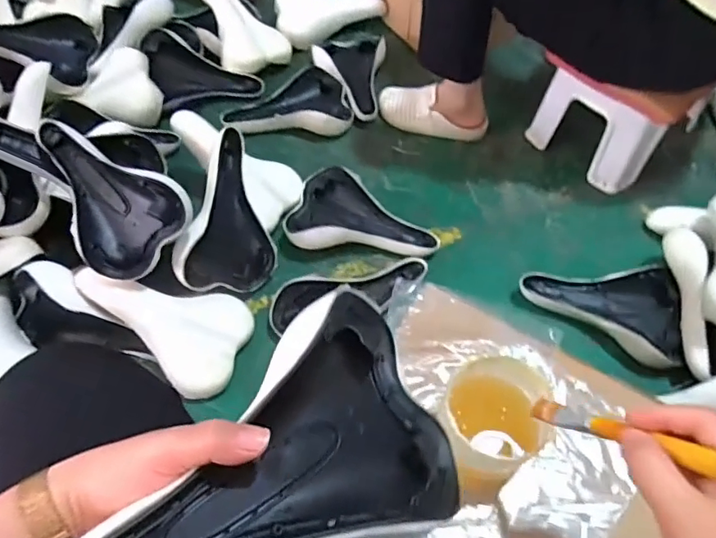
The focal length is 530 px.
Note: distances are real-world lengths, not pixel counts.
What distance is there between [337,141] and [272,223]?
0.253 m

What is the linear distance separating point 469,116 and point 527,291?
380 mm

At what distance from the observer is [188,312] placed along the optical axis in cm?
81.8

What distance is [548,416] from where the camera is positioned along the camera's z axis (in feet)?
1.364

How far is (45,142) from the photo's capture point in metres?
0.750

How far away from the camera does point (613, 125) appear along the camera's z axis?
91.2 centimetres

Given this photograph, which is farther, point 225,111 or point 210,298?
point 225,111

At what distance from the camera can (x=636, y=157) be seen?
3.101ft

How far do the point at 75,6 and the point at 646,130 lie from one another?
3.809 feet

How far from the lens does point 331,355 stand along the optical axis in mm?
365

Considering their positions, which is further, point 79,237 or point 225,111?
point 225,111

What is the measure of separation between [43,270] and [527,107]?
0.914 m

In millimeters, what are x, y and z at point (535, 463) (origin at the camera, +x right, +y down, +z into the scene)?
(172, 189, 515)

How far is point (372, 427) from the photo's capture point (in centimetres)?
36.6

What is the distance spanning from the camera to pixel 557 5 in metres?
0.767

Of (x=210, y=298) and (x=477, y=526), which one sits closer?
(x=477, y=526)

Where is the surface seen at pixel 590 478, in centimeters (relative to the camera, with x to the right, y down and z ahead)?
(22.0, 19.8, 50.2)

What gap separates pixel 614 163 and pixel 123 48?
954mm

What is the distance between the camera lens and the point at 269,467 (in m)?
0.318

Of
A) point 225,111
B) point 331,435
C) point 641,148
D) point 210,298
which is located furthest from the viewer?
point 225,111

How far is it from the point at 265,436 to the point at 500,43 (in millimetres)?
1224

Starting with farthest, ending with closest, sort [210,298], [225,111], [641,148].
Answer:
[225,111] → [641,148] → [210,298]

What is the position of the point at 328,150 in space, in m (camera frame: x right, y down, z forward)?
(-0.057, -0.233, 1.045)
